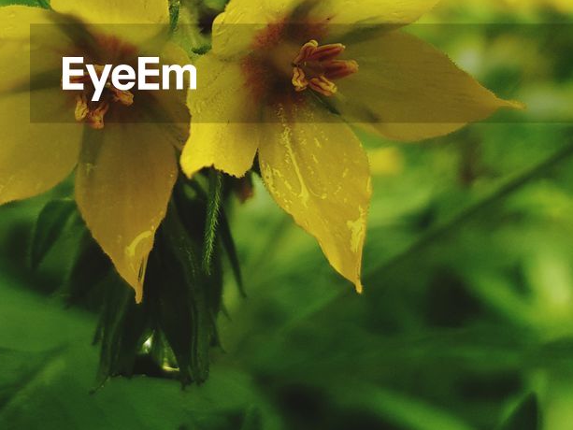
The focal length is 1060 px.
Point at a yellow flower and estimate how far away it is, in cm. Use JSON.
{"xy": [68, 120], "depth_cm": 9.5}
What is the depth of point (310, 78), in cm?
9.5
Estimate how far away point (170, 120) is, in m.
0.094
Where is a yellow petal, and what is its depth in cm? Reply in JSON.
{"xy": [320, 179], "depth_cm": 9.1}
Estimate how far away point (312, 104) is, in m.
0.098
